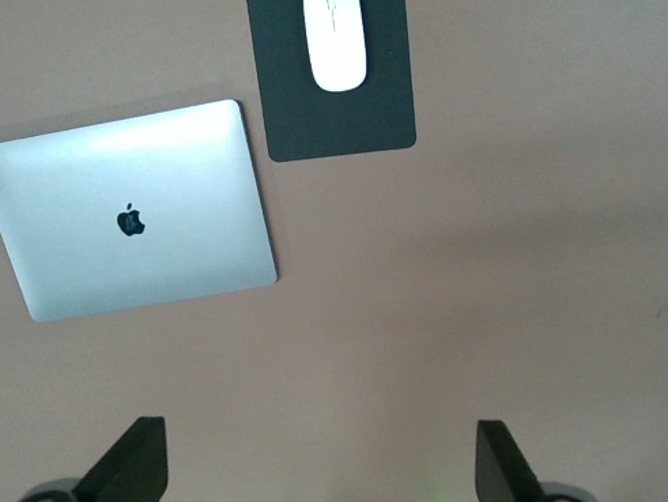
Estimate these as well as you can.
<question>The point at (267, 399) or the point at (101, 475): which one is farther away from the camera?</question>
<answer>The point at (267, 399)</answer>
<question>What is the true 3D distance from the point at (645, 192) to the point at (327, 162)? Roughly is fine.</question>
<answer>Around 0.36 meters</answer>
<question>What's the distance from my viewpoint to the point at (25, 355)? Roughly is fine.</question>
<answer>Around 0.67 meters</answer>
<question>Work out how far the point at (572, 324) is from the camera's viewpoint. Roughly is fine.</question>
<answer>Around 0.63 meters</answer>
<question>Find the distance between the point at (558, 470) and the camera. Roughly is fine.</question>
<answer>Around 0.68 meters</answer>
<question>Is the point at (645, 192) less than 0.33 meters from the camera? Yes or no?</question>
<answer>No</answer>
